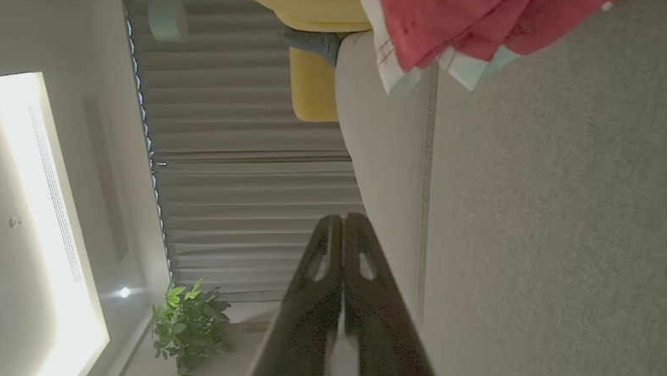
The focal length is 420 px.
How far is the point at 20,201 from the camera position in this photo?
266.8 cm

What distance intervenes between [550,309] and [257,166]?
3969mm

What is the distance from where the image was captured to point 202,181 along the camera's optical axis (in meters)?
4.11

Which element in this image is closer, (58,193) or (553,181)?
(553,181)

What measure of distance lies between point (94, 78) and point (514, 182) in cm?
412.5

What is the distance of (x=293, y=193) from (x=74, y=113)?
1966mm

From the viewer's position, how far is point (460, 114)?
0.32m

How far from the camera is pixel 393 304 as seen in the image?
0.246 feet

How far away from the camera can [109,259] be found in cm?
383.1

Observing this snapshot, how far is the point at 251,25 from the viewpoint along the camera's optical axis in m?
3.67

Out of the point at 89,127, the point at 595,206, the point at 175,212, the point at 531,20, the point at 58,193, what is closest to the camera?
the point at 531,20

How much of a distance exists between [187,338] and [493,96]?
149.95 inches

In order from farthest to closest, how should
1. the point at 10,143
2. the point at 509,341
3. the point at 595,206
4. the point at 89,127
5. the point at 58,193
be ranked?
the point at 89,127 > the point at 58,193 > the point at 10,143 > the point at 509,341 > the point at 595,206

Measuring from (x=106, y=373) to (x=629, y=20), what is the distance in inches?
170.90

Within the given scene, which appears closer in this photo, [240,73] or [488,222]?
[488,222]

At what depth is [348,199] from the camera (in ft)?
13.51

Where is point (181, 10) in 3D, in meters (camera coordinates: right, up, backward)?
(-1.113, 1.303, -3.100)

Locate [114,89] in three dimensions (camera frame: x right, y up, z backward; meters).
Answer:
(-1.963, 0.887, -3.781)

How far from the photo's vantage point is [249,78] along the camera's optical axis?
3.81 meters

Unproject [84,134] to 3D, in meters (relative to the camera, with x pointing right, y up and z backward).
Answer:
(-2.049, 0.442, -3.467)

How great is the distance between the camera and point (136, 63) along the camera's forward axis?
3756 mm

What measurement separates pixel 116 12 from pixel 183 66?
0.68 metres

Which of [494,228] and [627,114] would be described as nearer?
[627,114]
